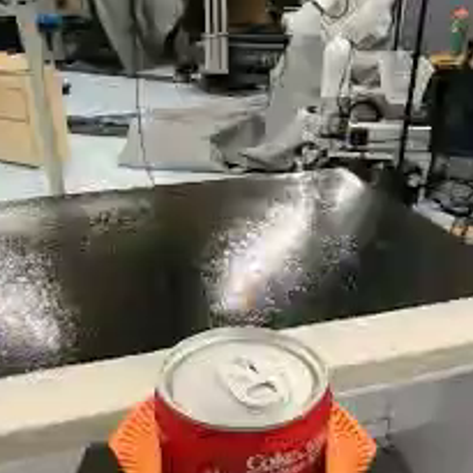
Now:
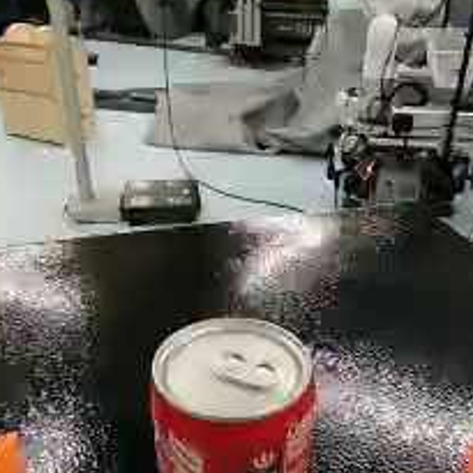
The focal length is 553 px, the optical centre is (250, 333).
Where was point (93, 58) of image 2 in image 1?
[66, 87]
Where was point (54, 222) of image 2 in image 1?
hidden
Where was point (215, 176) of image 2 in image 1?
hidden
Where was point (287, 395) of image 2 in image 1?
moved
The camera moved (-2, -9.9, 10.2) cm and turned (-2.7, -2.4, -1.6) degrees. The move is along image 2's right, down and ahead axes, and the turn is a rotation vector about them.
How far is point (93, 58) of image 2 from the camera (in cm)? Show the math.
In image 1: (66, 87)
Lens distortion: small
With the camera's turn undone = (66, 87) rotated by (2.7, 2.4, 1.6) degrees = (95, 54)
Parallax in y = 54 − 58 = -4 px, too small to triangulate
Depth ≈ 583.7 cm
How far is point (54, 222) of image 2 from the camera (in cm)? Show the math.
In image 1: hidden, so can't triangulate
Depth ≈ 248.1 cm
